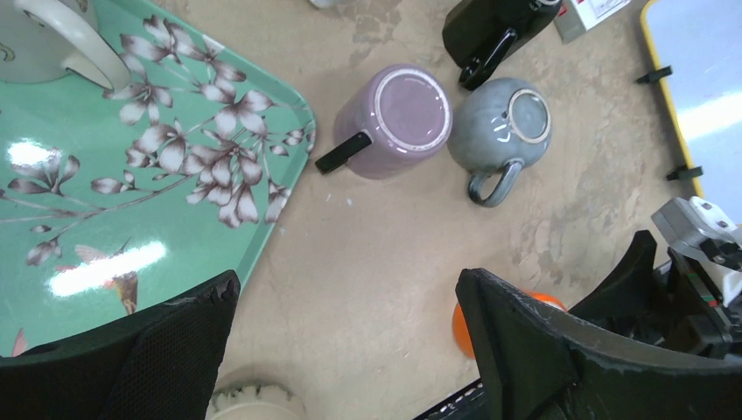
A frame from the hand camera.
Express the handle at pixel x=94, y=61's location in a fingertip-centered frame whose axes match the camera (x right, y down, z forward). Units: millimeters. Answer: (-164, -118, 78)
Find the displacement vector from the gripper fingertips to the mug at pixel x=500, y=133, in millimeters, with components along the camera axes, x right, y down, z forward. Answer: (124, -100, 203)
